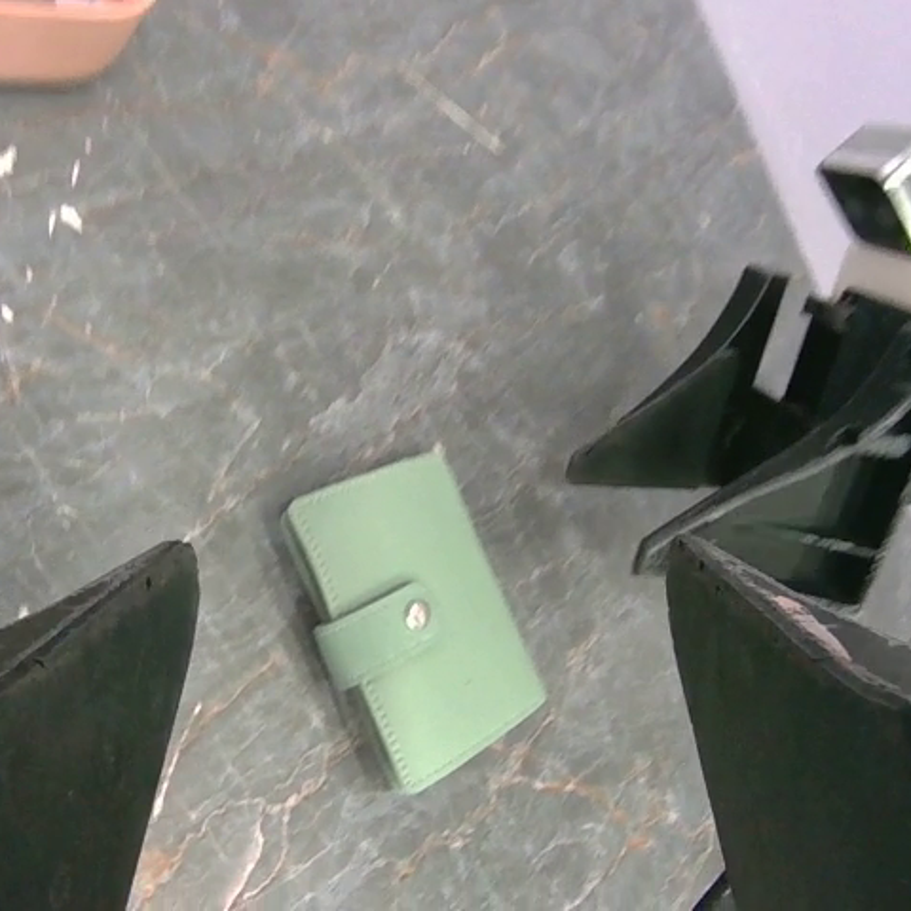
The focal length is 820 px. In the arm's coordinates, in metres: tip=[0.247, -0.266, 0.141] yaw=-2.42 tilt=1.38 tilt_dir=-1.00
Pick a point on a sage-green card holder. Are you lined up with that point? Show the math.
Sage-green card holder: at (418, 640)
Spot straight below the gripper: (159, 672)
Gap right in the picture ~ 0.079 m
Gap up in the picture ~ 0.017 m
Picture right, in the arm's axes = (cos(yaw), sin(yaw)) = (cos(-2.42), sin(-2.42)) = (-0.751, -0.661)
Picture up, in the arm's axes = (-sin(yaw), cos(yaw)) = (0.661, -0.751)
Move = gap right * picture right + gap up * picture up = 0.079 * (-0.751, -0.661) + 0.017 * (0.661, -0.751) = (-0.048, -0.065) m
Target = tip + move = (0.247, -0.266) + (-0.048, -0.065) = (0.199, -0.331) m
Length of the move = sqrt((-0.048)**2 + (-0.065)**2) = 0.081 m
Lined up (within 0.02 m)? 0.081 >= 0.02, so no
